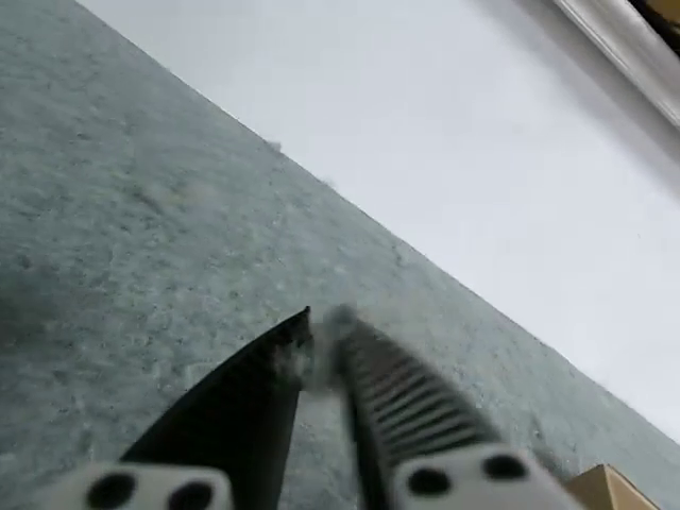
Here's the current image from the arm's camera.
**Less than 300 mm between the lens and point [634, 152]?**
No.

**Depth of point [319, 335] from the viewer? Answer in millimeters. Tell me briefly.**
Point [319, 335] lies at roughly 123 mm from the camera.

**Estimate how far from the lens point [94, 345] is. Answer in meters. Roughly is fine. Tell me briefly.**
Point [94, 345] appears at a camera distance of 0.21 m.

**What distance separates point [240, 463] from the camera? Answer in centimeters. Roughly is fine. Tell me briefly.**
The camera is separated from point [240, 463] by 8 cm.

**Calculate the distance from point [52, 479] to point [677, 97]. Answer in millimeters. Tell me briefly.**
The estimated distance from point [677, 97] to point [52, 479] is 472 mm.

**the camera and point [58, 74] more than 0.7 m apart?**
No.

